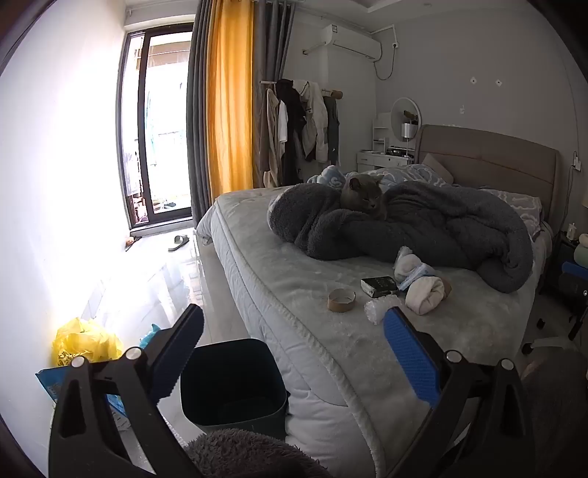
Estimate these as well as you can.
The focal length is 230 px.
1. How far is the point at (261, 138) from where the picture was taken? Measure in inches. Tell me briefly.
The point at (261, 138) is at a depth of 70.0 inches.
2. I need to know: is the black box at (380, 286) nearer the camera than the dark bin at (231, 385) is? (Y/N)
Y
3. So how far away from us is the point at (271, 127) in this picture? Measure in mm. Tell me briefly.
From the lens, the point at (271, 127) is about 1746 millimetres away.
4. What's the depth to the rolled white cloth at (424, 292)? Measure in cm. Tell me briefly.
The z-distance from the camera to the rolled white cloth at (424, 292) is 33.4 centimetres.
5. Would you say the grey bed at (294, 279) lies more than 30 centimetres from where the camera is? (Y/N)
Y
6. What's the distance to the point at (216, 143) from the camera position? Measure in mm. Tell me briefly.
Relative to the camera, the point at (216, 143) sits at a depth of 1783 millimetres.
